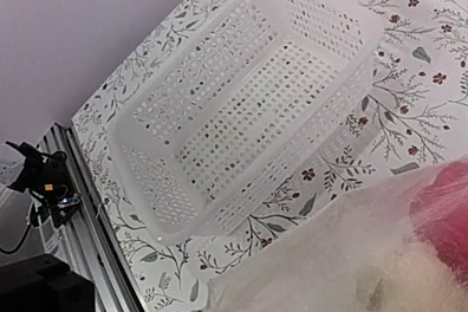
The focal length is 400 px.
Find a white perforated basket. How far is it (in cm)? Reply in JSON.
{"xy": [258, 90], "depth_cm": 59.4}
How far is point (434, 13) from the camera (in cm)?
46.9
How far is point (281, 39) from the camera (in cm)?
61.3
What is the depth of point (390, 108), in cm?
44.7
